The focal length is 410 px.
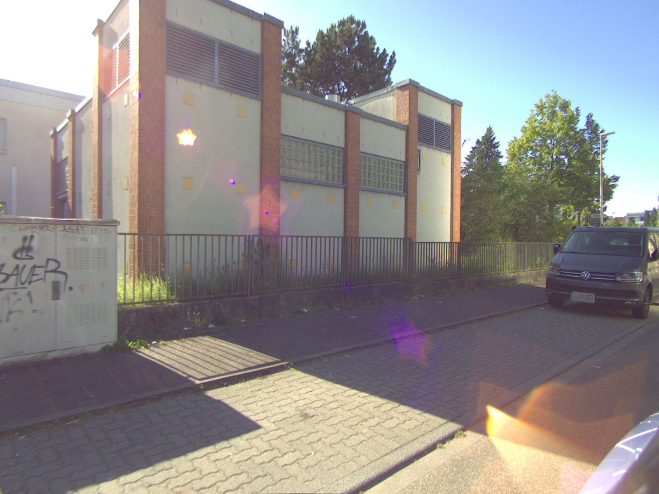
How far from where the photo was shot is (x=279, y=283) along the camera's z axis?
8.04m

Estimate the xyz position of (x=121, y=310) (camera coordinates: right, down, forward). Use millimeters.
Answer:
(-2941, 869, 5604)

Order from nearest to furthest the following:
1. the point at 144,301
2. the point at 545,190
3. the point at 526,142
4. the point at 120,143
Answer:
the point at 144,301
the point at 120,143
the point at 545,190
the point at 526,142

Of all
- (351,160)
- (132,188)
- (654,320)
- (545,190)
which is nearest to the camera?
(132,188)

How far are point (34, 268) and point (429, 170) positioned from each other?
11848 mm

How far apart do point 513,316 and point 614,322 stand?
190 centimetres

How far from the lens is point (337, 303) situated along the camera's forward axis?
8.62 meters

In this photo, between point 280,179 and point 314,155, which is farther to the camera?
point 314,155

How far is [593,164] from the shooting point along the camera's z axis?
33.5m

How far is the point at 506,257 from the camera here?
14.6 meters

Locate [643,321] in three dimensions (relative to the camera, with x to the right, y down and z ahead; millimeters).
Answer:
(6267, 1426, 8651)

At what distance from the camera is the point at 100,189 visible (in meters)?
9.15

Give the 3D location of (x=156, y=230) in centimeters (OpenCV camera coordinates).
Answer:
(-323, -30, 741)

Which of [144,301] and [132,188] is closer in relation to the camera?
[144,301]

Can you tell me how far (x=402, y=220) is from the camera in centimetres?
1291

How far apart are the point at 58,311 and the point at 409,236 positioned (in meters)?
10.3

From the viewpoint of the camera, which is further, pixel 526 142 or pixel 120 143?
pixel 526 142

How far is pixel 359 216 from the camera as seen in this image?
447 inches

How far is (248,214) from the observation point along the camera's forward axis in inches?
353

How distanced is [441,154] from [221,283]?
32.4 feet

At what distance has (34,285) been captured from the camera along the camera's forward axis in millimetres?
4340

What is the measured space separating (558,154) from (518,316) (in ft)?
106

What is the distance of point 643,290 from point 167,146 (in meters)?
9.94
